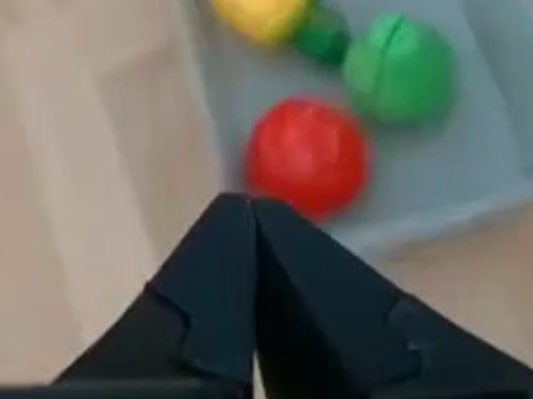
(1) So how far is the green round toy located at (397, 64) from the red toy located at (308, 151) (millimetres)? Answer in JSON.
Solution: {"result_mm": 52}
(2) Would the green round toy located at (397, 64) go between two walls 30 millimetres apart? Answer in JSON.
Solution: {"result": false}
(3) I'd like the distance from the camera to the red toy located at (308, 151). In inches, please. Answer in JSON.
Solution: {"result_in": 12.8}
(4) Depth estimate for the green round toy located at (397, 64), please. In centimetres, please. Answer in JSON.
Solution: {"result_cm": 31.5}
